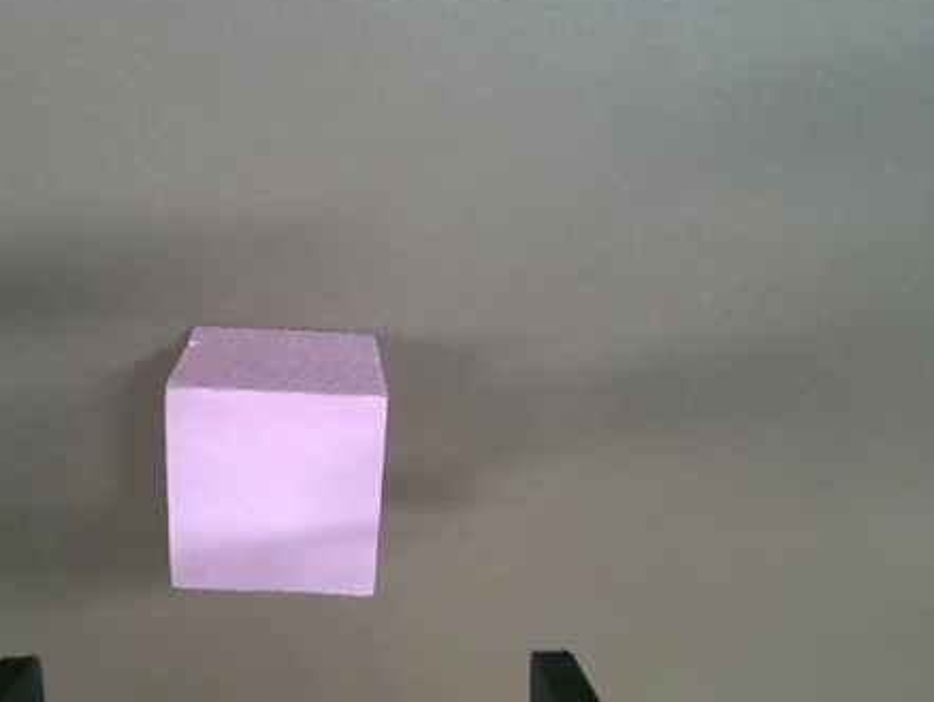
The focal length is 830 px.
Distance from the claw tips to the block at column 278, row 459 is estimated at 2.4 in.
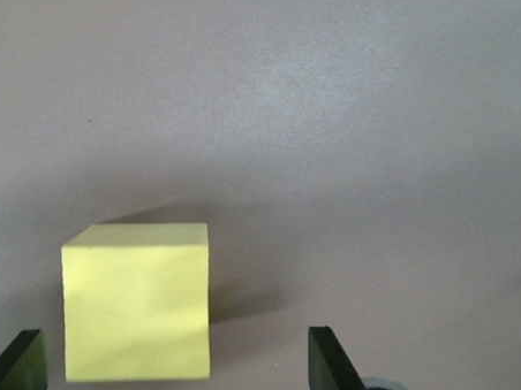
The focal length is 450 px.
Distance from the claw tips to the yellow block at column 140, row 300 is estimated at 1.3 in.
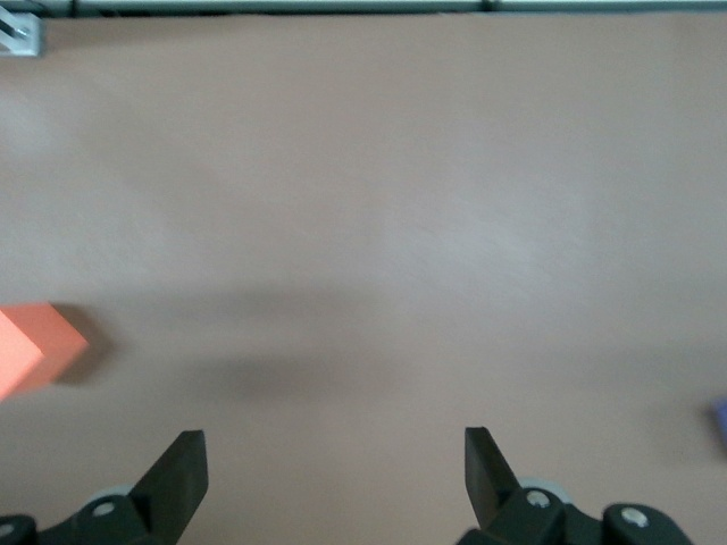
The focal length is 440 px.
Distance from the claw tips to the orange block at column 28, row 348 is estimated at 14.4 in.
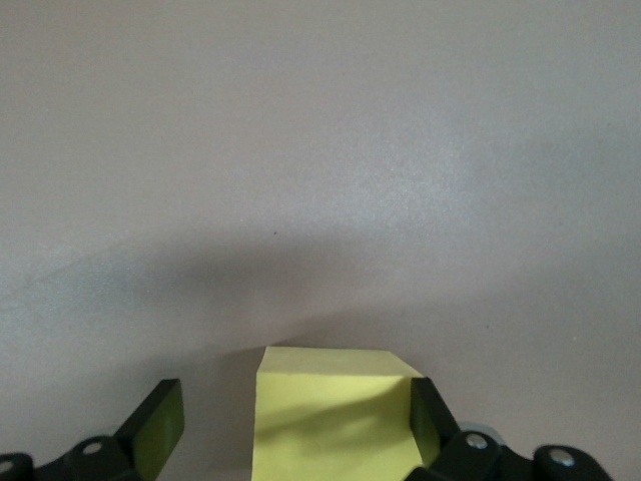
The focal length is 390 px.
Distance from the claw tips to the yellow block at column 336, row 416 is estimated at 0.9 in.
